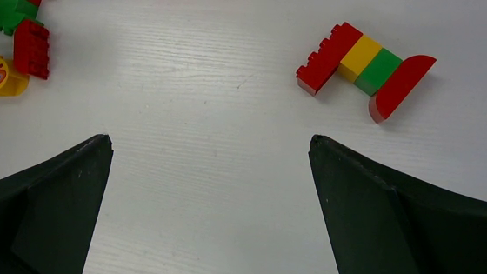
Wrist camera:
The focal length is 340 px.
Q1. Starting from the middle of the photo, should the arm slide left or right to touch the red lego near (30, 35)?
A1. Left

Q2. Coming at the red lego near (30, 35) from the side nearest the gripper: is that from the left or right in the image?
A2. Right

